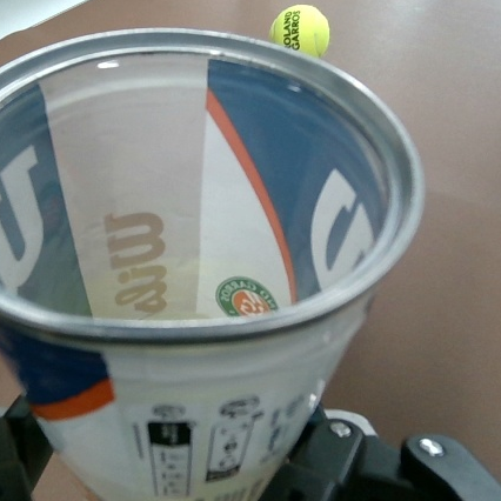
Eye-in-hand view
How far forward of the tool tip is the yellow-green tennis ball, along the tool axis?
0.35 m from the fingertips.
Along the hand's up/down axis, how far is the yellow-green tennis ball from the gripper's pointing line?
Approximately 0.24 m up.
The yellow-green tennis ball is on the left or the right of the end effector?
Right for the yellow-green tennis ball.
